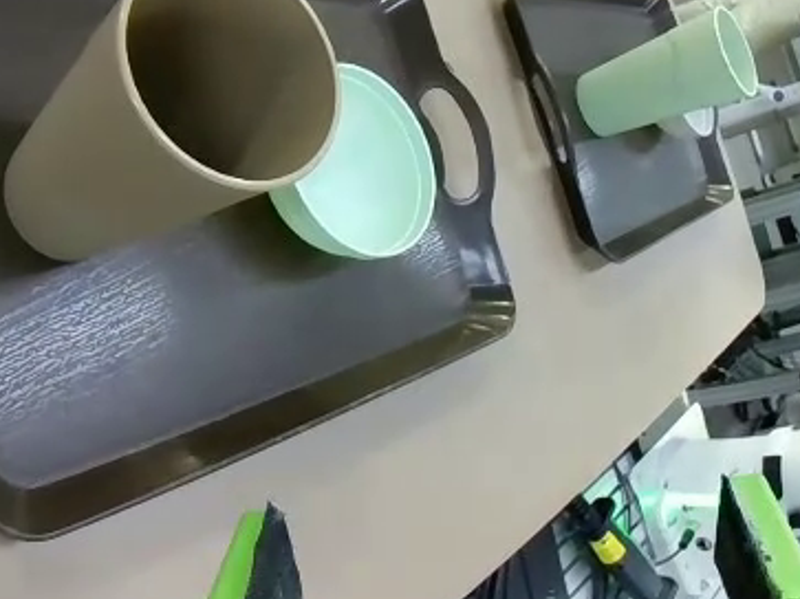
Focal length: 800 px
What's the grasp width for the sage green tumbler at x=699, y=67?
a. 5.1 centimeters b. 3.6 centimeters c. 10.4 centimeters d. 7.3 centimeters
d. 7.3 centimeters
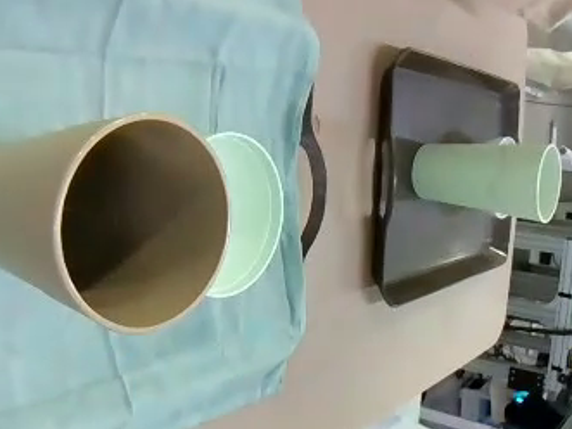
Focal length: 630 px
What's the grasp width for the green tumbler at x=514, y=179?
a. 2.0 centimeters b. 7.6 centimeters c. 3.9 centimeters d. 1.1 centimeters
b. 7.6 centimeters
